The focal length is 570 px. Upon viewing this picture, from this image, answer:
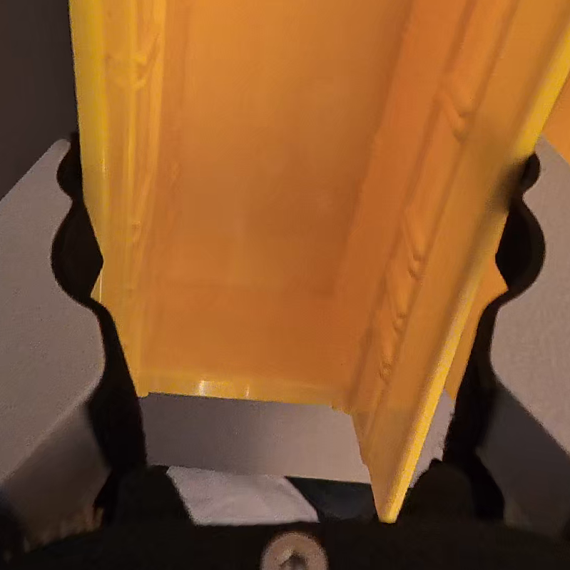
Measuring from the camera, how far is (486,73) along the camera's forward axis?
4.99 inches

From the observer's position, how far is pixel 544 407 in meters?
0.071

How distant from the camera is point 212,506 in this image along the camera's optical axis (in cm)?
58.2

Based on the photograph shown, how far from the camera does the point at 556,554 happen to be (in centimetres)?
5.6

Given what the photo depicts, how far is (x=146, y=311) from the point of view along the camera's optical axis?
0.652 feet

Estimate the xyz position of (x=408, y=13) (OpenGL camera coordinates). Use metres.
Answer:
(0.044, 0.097, -0.186)

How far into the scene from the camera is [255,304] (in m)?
0.252

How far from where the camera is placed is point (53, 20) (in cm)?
24.3

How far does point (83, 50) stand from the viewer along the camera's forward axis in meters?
0.108

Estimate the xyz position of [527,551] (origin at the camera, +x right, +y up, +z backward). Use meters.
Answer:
(0.022, -0.022, -0.057)

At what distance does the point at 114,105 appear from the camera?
0.391 ft
